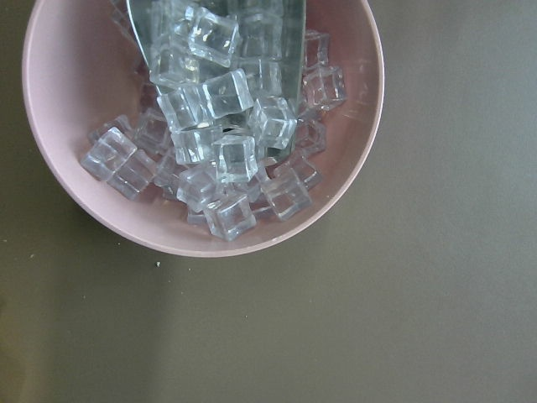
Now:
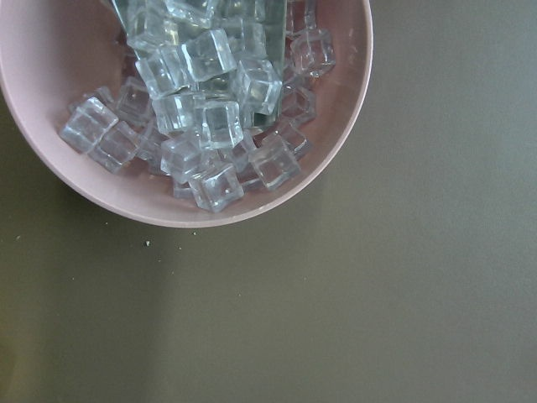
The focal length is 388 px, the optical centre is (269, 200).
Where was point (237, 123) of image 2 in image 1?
[252, 156]
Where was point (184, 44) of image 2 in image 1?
[205, 84]
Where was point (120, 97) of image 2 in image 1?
[139, 127]
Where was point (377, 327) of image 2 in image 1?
[380, 349]
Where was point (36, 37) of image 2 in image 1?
[61, 69]
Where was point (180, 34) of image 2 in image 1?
[200, 70]
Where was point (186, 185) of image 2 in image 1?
[201, 213]
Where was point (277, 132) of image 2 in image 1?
[289, 163]
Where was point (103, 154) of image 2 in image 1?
[120, 180]
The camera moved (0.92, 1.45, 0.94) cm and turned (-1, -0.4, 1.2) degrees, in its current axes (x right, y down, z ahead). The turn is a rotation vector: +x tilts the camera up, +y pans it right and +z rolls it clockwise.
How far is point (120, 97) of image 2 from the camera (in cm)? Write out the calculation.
In image 1: (139, 127)
Lens distortion: small
Corrected for the turn = (139, 127) rotated by (1, 0.4, -1.2) degrees = (140, 123)
Shift in y = 123 - 97 = 26 px
Pixels from centre = 123 - 200 = -77 px
Depth = (focal length · move down - pixels from centre · move ahead) / shift = (388 · 1.45 - (-77) · 0.94) / 26 = (562.6 - (-72.38)) / 26 = 634.98 / 26 = 24.4 cm
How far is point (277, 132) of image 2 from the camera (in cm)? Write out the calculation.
In image 1: (289, 163)
Lens distortion: small
Corrected for the turn = (289, 163) rotated by (1, 0.4, -1.2) degrees = (291, 156)
Shift in y = 156 - 132 = 24 px
Pixels from centre = 156 - 200 = -44 px
Depth = (focal length · move down - pixels from centre · move ahead) / shift = (388 · 1.45 - (-44) · 0.94) / 24 = (562.6 - (-41.36)) / 24 = 603.96 / 24 = 25.2 cm
